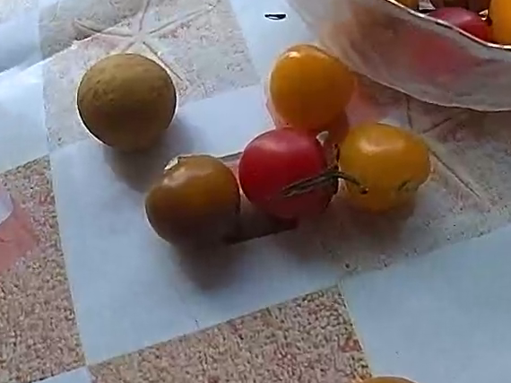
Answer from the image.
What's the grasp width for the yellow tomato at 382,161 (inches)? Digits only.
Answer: 0.9
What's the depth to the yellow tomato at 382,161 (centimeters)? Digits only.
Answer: 12.6
